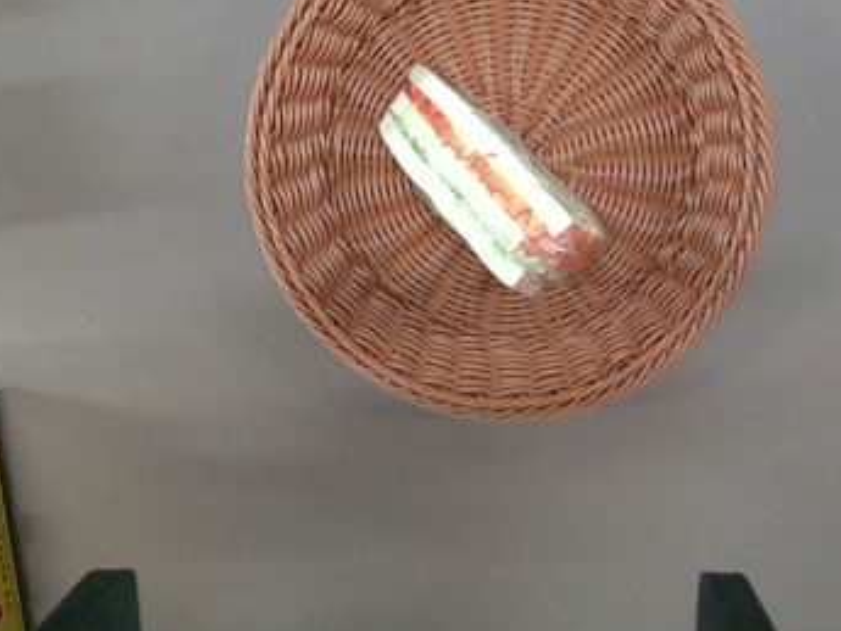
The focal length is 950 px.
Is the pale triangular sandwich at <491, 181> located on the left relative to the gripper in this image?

Nope

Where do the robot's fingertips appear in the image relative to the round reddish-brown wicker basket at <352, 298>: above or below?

Below

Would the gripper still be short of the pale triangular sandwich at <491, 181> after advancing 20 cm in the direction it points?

Yep

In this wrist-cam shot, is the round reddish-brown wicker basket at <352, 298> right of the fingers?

Nope

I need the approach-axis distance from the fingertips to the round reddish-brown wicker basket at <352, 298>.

Roughly 41.0 cm

